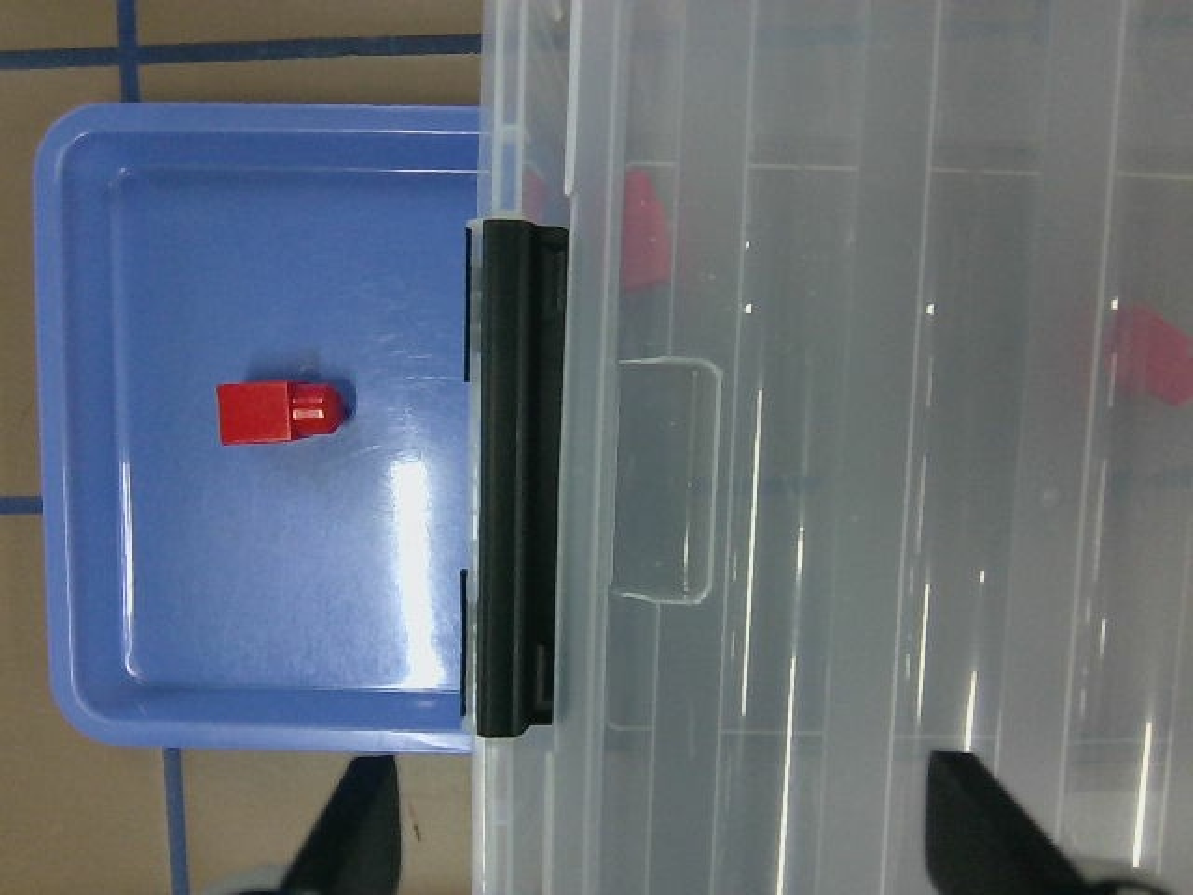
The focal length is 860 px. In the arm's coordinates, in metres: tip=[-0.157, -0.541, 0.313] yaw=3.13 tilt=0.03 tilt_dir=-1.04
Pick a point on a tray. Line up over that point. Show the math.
Tray: pixel (243, 578)
Spot straight below the gripper: (634, 511)
Error right in the image ≈ -0.217 m
Error up in the image ≈ -0.036 m
Image right, in the arm's axes = (cos(yaw), sin(yaw)) = (cos(3.13), sin(3.13)) = (-1.000, 0.012)
Image up, in the arm's axes = (-sin(yaw), cos(yaw)) = (-0.012, -1.000)
Move = error right * image right + error up * image up = -0.217 * (-1.000, 0.012) + (-0.036) * (-0.012, -1.000) = (0.217, 0.033) m
New position = tip + move = (-0.157, -0.541) + (0.217, 0.033) = (0.060, -0.508) m
Distance to move = sqrt(0.217^2 + 0.033^2) = 0.219 m
Lined up before moving (within 0.02 m)? 0.219 >= 0.02, so no
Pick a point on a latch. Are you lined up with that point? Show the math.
Latch: pixel (515, 474)
Spot straight below the gripper: (634, 511)
Error right in the image ≈ -0.044 m
Error up in the image ≈ 0.038 m
Image right, in the arm's axes = (cos(yaw), sin(yaw)) = (cos(3.13), sin(3.13)) = (-1.000, 0.012)
Image up, in the arm's axes = (-sin(yaw), cos(yaw)) = (-0.012, -1.000)
Move = error right * image right + error up * image up = -0.044 * (-1.000, 0.012) + 0.038 * (-0.012, -1.000) = (0.044, -0.039) m
New position = tip + move = (-0.157, -0.541) + (0.044, -0.039) = (-0.113, -0.580) m
Distance to move = sqrt(0.044^2 + (-0.039)^2) = 0.059 m
Lined up (within 0.02 m)? 0.059 >= 0.02, so no
